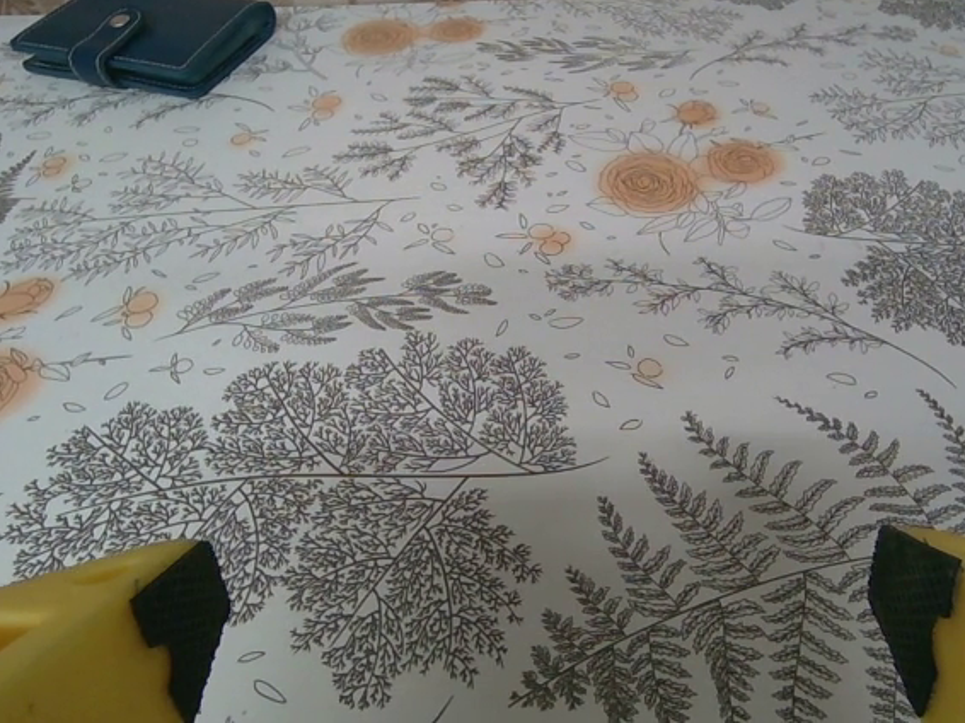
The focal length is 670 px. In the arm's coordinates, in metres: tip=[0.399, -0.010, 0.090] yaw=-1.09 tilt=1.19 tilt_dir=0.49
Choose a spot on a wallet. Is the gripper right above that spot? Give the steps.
Wallet: at (123, 36)
Spot straight below the gripper: (555, 701)
Error right in the picture: about -0.199 m
Error up in the picture: about 0.278 m
Picture right, in the arm's axes = (cos(yaw), sin(yaw)) = (cos(-1.09), sin(-1.09)) = (0.462, -0.887)
Picture up, in the arm's axes = (-sin(yaw), cos(yaw)) = (0.887, 0.462)
Move = error right * picture right + error up * picture up = -0.199 * (0.462, -0.887) + 0.278 * (0.887, 0.462) = (0.155, 0.305) m
Goal = tip + move = (0.399, -0.010) + (0.155, 0.305) = (0.554, 0.295) m
Length of the move = sqrt(0.155^2 + 0.305^2) = 0.342 m
Lined up (within 0.02 m)? 0.342 >= 0.02, so no
